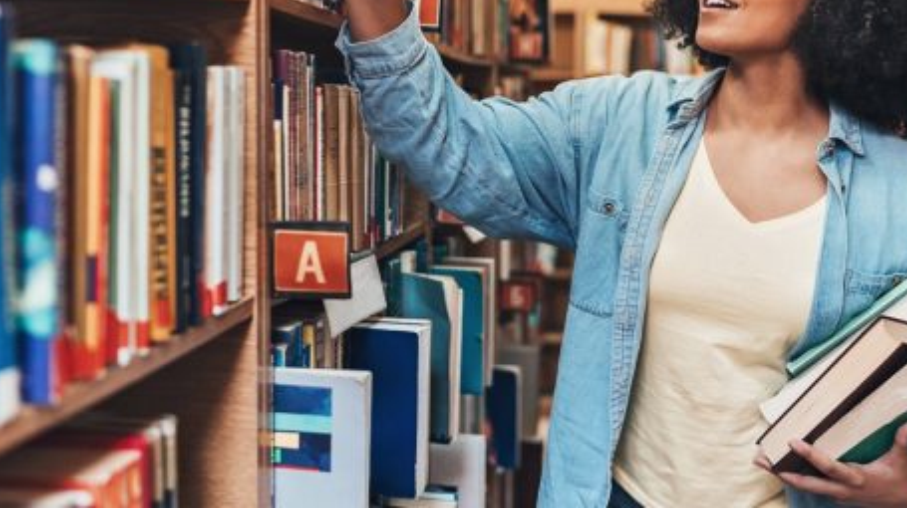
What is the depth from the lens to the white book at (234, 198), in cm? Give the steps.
Opposite edges: (236, 65), (236, 301)
Physical size parallel to the image plane ~ 24.6 cm
Apparent size = 301 - 65 = 236 px
Focal length ~ 1120 px
Distance from the camera = focal length * physical size / apparent size = 1120 * 24.6 / 236 = 116.7 cm
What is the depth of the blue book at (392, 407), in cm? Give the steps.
Opposite edges: (385, 318), (385, 497)
Physical size parallel to the image plane ~ 25.2 cm
Apparent size = 497 - 318 = 179 px
Distance from the camera = focal length * physical size / apparent size = 1120 * 25.2 / 179 = 157.7 cm
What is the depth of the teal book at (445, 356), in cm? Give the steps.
Opposite edges: (432, 274), (432, 441)
Physical size parallel to the image plane ~ 27.4 cm
Apparent size = 441 - 274 = 167 px
Distance from the camera = focal length * physical size / apparent size = 1120 * 27.4 / 167 = 183.8 cm
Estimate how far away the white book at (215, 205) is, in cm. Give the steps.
Opposite edges: (214, 65), (214, 314)
Physical size parallel to the image plane ~ 24.7 cm
Apparent size = 314 - 65 = 249 px
Distance from the camera = focal length * physical size / apparent size = 1120 * 24.7 / 249 = 111.1 cm
